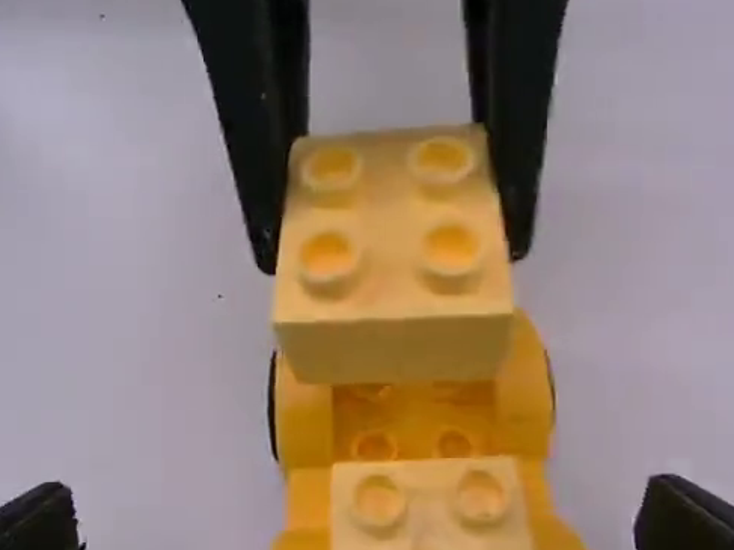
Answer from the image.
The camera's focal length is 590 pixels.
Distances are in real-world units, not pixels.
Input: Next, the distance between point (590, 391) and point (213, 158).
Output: About 14.8cm.
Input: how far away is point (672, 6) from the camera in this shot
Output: About 27.8cm.
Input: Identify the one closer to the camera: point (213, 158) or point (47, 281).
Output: Point (47, 281).
